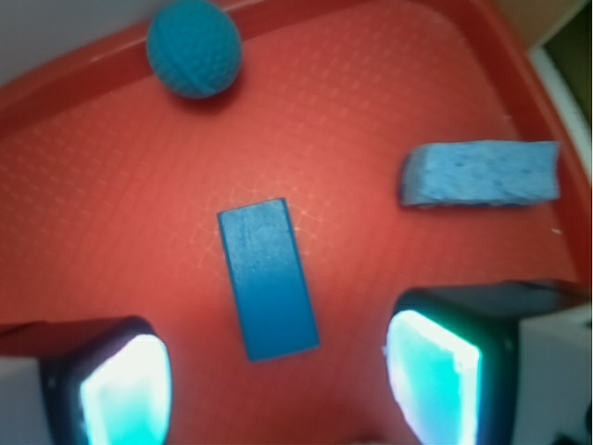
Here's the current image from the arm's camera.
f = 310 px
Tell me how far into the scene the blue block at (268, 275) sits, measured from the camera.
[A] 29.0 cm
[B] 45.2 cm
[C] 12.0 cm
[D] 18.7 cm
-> [C] 12.0 cm
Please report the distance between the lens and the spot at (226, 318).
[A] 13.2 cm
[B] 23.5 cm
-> [A] 13.2 cm
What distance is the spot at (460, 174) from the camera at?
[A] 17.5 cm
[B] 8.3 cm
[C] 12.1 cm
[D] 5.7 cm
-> [C] 12.1 cm
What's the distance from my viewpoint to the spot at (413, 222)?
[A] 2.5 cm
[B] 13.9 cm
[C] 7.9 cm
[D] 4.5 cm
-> [B] 13.9 cm
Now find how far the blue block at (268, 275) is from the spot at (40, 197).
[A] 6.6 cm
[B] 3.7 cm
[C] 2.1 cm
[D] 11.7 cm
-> [D] 11.7 cm
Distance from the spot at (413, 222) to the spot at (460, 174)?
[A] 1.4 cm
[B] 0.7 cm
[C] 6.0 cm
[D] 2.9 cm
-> [D] 2.9 cm
